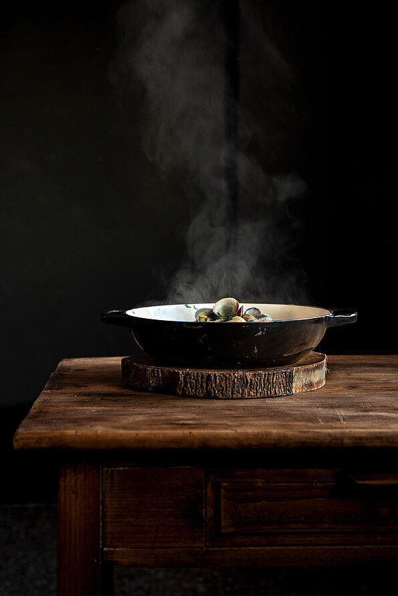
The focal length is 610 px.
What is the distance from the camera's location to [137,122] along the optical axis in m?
2.15

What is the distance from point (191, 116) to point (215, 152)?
0.15m

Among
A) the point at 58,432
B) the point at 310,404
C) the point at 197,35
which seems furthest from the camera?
the point at 197,35

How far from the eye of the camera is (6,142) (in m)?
2.13

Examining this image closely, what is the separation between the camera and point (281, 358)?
109 centimetres

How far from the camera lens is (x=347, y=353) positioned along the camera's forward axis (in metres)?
2.23

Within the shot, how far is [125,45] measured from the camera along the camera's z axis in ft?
7.00

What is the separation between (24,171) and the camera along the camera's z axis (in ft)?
7.02

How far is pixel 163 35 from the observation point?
2.14 metres

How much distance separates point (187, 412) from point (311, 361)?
0.33 m

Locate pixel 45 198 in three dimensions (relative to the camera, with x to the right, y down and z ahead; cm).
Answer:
(-54, -35, 215)

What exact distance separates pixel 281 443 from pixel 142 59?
169cm

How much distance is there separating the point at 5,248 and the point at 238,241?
2.72 feet

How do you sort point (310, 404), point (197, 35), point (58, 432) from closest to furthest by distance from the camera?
point (58, 432) → point (310, 404) → point (197, 35)

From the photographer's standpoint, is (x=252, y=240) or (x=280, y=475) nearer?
(x=280, y=475)

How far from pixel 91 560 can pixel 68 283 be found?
55.7 inches

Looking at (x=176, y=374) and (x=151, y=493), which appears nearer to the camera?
(x=151, y=493)

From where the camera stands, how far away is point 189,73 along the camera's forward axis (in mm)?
2151

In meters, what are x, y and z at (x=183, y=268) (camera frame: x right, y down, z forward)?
(-0.06, -0.11, 2.20)

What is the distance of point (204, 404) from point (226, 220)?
1248 millimetres

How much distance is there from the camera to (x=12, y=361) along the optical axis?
2177 mm

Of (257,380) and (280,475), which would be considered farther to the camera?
(257,380)

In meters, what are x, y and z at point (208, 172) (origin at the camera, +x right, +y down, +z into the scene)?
(0.03, -0.45, 2.17)
